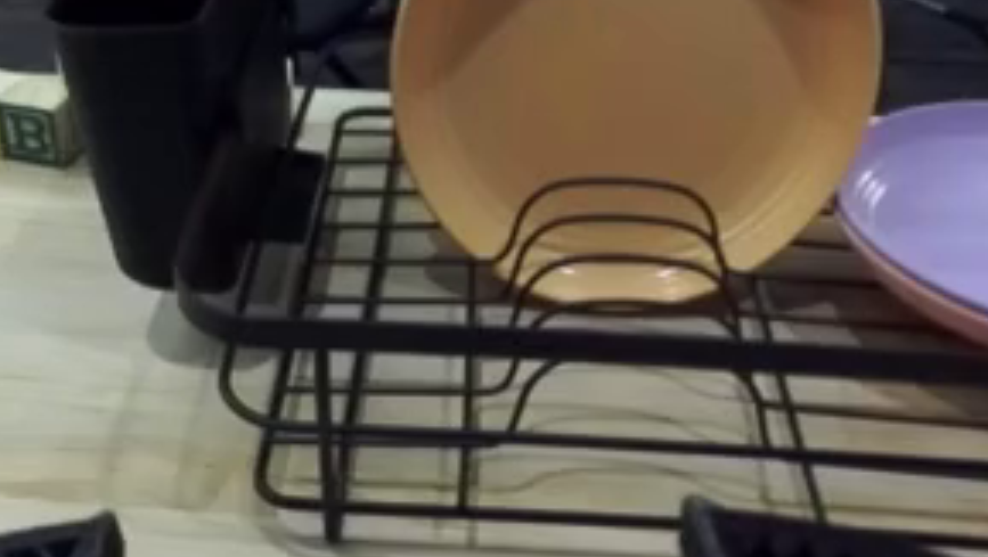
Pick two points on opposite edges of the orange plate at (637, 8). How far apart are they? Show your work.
Physical span ≈ 17.5 cm
Edge pixels: (394, 59), (880, 59)
Span in the image = 880 - 394 = 486 px
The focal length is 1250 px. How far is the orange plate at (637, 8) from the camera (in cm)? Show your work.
Depth = focal length × physical span / span in the image = 1250 × 17.5 / 486 = 45.0 cm
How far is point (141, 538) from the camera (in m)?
0.400
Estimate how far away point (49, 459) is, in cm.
42.8
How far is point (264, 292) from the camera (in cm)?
48.7
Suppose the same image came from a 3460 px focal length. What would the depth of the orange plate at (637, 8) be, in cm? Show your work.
Depth = focal length × physical span / span in the image = 3460 × 17.5 / 486 = 124.6 cm
